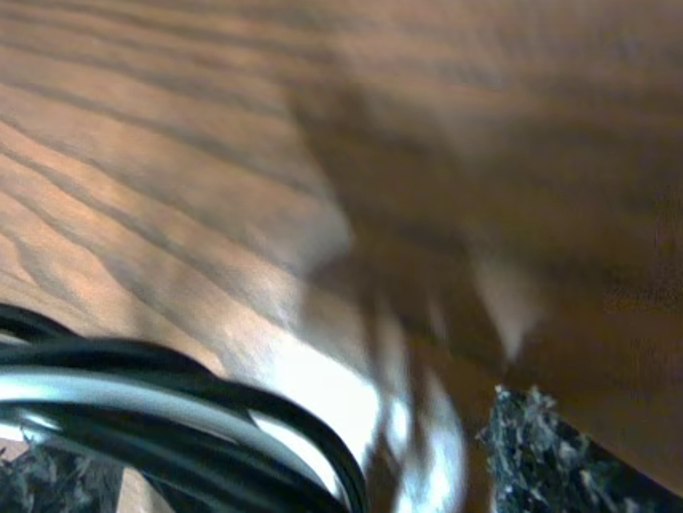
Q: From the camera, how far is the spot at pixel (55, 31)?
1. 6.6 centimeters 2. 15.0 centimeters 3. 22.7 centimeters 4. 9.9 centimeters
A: 2.
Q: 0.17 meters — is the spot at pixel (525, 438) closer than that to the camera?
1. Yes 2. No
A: 1.
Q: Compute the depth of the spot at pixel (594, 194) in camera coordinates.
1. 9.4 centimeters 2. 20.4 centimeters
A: 1.
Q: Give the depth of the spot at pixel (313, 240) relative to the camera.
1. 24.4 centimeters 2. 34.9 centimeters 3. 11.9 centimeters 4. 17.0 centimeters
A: 3.
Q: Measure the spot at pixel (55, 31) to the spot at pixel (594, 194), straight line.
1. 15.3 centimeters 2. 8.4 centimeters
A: 1.
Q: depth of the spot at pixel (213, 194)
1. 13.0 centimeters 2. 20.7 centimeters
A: 1.
